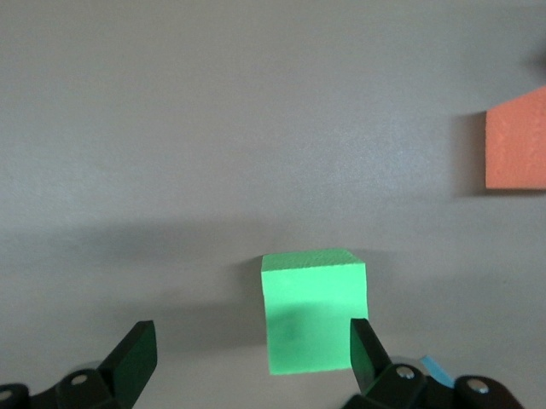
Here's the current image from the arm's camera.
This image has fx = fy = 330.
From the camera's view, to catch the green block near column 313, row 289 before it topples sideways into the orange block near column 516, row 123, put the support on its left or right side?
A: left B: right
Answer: B
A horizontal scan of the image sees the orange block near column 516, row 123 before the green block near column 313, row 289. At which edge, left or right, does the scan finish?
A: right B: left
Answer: B
